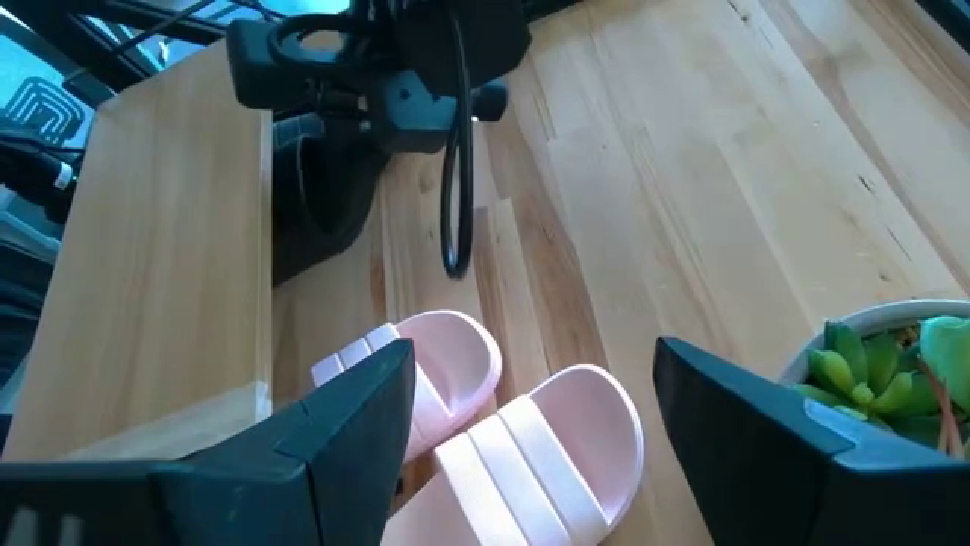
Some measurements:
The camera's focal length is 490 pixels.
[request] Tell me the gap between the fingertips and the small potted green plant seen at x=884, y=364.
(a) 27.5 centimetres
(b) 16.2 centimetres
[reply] b
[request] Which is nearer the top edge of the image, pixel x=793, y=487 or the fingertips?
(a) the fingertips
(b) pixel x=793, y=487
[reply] a
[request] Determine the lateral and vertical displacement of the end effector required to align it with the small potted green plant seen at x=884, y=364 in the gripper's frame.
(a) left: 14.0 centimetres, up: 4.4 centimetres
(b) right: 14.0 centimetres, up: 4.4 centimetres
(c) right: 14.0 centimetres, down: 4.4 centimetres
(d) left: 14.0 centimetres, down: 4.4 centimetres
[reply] c
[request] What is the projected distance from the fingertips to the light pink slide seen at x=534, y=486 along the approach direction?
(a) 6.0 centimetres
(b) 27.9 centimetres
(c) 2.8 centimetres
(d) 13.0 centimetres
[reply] d
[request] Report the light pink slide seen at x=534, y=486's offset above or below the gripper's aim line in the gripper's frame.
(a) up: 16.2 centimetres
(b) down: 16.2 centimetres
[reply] b
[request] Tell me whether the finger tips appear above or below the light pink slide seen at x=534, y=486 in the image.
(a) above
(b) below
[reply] a
